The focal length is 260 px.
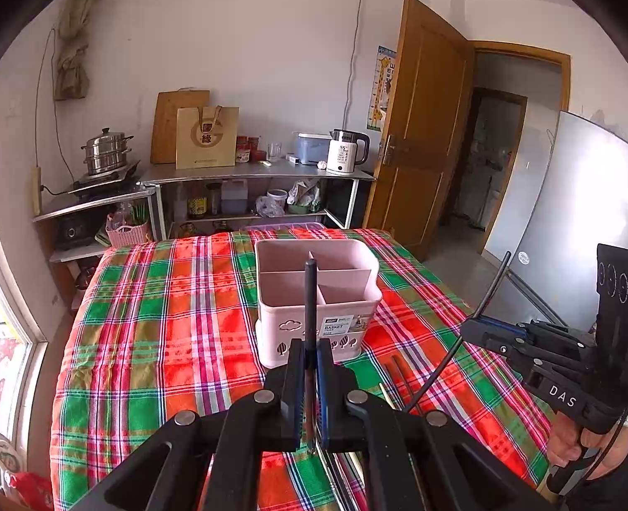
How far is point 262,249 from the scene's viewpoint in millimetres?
321

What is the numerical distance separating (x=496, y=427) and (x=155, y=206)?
1.325 meters

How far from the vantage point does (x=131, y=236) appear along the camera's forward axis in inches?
38.11

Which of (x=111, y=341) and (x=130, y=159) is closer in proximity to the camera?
(x=111, y=341)

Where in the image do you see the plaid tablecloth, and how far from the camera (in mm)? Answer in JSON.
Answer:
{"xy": [169, 321], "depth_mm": 345}

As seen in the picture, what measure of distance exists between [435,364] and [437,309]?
5.74 inches

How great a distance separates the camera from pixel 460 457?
0.046 meters

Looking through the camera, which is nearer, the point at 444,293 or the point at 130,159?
the point at 444,293

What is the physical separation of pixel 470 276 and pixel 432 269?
1.495ft

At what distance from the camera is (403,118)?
124.0cm

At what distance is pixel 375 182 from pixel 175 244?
1167 mm

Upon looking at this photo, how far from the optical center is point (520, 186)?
1.994m

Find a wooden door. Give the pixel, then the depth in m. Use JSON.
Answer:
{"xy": [423, 126], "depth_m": 1.327}

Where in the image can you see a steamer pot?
(106, 151)

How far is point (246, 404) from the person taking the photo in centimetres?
7.0

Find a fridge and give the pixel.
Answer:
(585, 205)

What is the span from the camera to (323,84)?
1.381 meters

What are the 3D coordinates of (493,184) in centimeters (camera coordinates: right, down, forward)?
(275.3, -117.4, 313.6)

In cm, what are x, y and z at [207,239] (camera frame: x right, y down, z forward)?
(-24.6, -4.0, 56.0)

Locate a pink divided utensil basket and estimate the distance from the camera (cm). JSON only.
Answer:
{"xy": [281, 317], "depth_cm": 27.0}

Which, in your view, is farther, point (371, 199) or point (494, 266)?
point (494, 266)

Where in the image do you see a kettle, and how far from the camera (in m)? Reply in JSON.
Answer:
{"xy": [348, 151], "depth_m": 1.215}

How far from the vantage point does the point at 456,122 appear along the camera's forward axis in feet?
4.744
